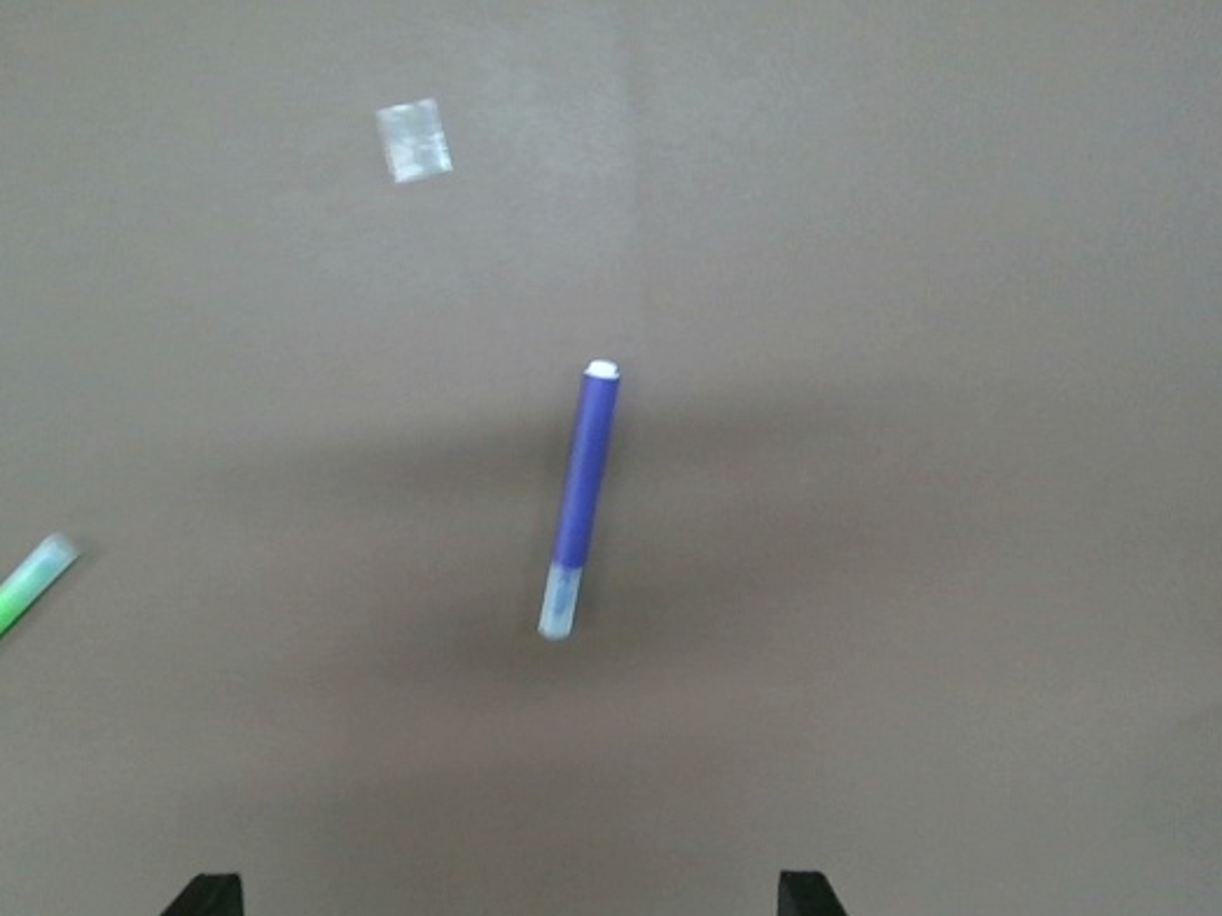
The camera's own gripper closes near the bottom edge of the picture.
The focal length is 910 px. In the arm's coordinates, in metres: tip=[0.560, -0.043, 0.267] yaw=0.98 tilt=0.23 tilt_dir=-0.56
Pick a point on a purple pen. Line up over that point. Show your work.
Purple pen: at (580, 501)
Spot straight below the gripper: (543, 497)
Offset right in the image ≈ 0.017 m
Offset up in the image ≈ 0.001 m
Image right, in the arm's axes = (cos(yaw), sin(yaw)) = (cos(0.98), sin(0.98)) = (0.557, 0.830)
Image up, in the arm's axes = (-sin(yaw), cos(yaw)) = (-0.830, 0.557)
Move = offset right × image right + offset up × image up = 0.017 × (0.557, 0.830) + 0.001 × (-0.830, 0.557) = (0.009, 0.015) m
Target = tip + move = (0.560, -0.043) + (0.009, 0.015) = (0.569, -0.028) m
Distance to move = √(0.009² + 0.015²) = 0.017 m
Lined up before the move (within 0.02 m)? 0.017 < 0.02, so yes
